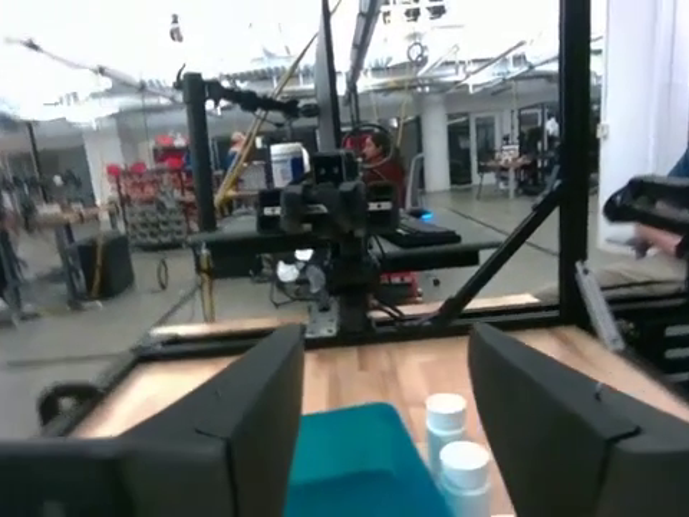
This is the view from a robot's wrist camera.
What's the depth to the spot at <425, 88>? Give it in m. Format: JSON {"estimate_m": 4.59}
I want to know how far the spot at <425, 88> is from the spot at <513, 115>. Give it in m. Format: JSON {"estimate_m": 0.91}
How do the spot at <75, 168> and the spot at <481, 256> compare, which is closer to the camera? Format: JSON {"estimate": "spot at <481, 256>"}
